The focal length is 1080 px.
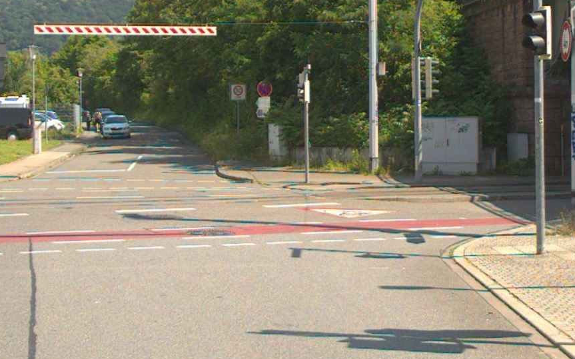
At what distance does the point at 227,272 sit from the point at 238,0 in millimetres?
28592

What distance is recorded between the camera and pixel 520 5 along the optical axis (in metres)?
34.4

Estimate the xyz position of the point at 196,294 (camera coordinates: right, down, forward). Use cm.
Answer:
(-88, 106, 1058)

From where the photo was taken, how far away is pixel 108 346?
26.1 feet

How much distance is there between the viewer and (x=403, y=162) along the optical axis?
115 feet

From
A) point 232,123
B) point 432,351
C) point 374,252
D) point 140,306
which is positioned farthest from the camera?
point 232,123

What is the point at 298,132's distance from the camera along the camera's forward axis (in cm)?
3653

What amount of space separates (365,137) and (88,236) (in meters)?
21.2

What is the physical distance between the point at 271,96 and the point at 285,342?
33723 millimetres

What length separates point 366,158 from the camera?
117 ft

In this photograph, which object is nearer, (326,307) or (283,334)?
(283,334)

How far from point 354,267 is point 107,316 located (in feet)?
13.8

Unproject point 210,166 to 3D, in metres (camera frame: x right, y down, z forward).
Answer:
(-2.75, -0.43, 38.85)

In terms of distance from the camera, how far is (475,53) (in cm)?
3835

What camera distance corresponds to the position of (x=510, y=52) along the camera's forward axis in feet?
116

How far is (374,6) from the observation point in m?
34.1

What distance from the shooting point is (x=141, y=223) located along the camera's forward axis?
17.6 m

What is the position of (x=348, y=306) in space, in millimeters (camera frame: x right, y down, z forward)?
(562, 1114, 10007)

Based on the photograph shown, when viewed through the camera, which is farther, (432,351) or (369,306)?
(369,306)

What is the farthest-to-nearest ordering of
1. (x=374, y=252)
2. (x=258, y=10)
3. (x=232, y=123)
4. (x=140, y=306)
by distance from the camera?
1. (x=232, y=123)
2. (x=258, y=10)
3. (x=374, y=252)
4. (x=140, y=306)

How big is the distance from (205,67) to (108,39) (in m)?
26.0

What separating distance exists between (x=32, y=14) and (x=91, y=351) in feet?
83.0

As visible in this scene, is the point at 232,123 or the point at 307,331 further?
the point at 232,123
